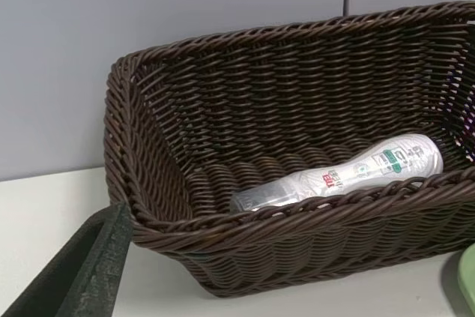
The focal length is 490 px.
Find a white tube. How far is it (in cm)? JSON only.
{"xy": [343, 173], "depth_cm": 32.7}
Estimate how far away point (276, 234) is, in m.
0.24
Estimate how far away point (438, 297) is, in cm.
31.4
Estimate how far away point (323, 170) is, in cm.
33.1
